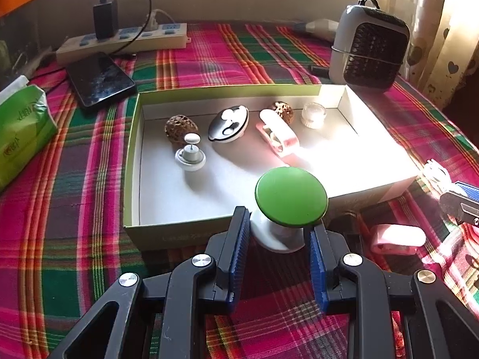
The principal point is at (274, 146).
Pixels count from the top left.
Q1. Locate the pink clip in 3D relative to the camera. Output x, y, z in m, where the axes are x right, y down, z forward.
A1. (0.003, -0.012, 0.221)

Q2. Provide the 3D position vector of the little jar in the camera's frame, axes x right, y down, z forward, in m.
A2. (0.043, -0.038, 0.265)

